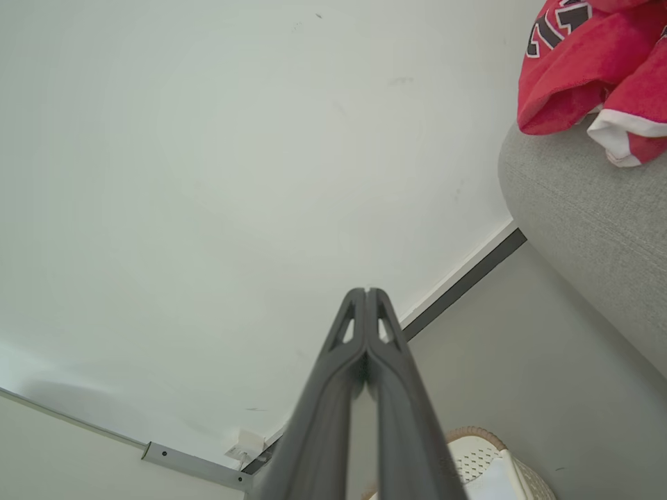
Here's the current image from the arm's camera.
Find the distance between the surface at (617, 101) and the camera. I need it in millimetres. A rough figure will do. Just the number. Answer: 188
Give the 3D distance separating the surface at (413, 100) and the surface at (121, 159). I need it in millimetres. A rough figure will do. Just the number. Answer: 533
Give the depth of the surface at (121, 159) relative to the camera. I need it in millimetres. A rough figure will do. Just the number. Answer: 663
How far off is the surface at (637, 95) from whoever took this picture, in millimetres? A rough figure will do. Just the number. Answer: 181
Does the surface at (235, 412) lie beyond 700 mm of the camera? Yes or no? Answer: Yes
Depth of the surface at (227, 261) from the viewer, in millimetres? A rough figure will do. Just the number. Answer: 757
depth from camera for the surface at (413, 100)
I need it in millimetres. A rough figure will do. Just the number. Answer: 597
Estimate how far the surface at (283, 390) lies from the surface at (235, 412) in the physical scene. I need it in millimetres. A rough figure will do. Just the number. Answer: 175
